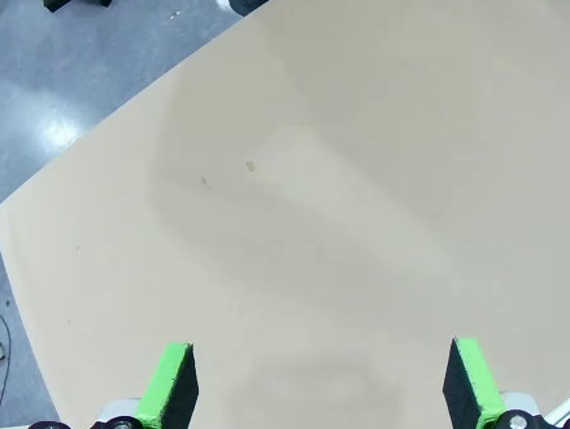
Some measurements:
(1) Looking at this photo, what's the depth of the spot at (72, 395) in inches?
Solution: 20.3
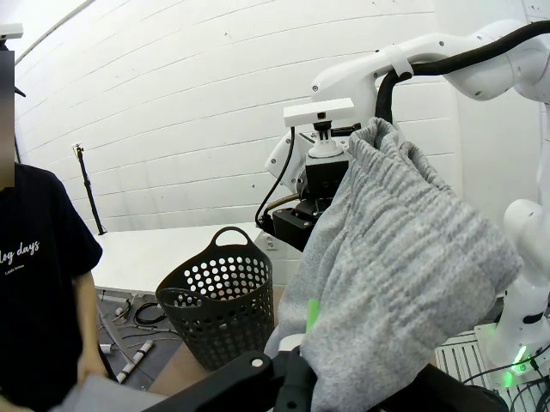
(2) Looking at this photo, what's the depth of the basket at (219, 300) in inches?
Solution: 19.7
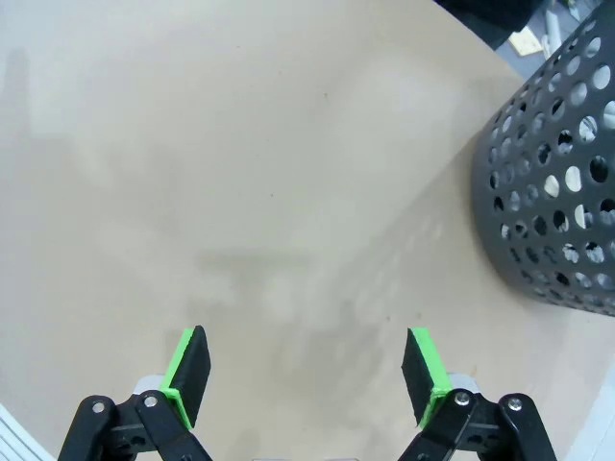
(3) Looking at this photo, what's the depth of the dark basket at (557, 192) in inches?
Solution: 6.7
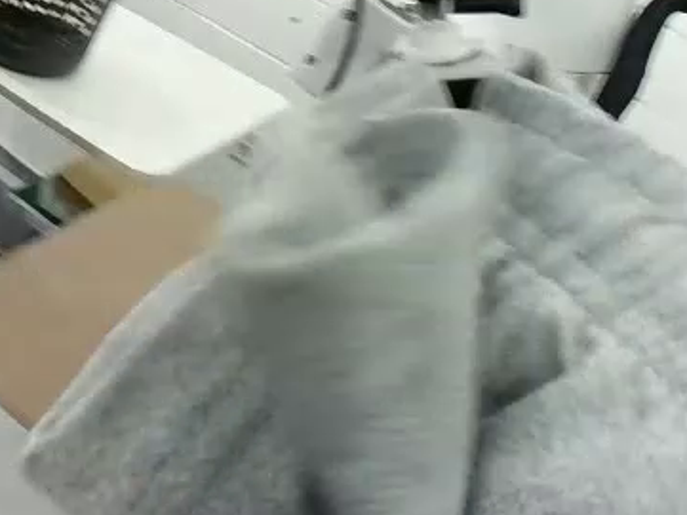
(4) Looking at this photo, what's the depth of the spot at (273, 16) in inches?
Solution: 69.3
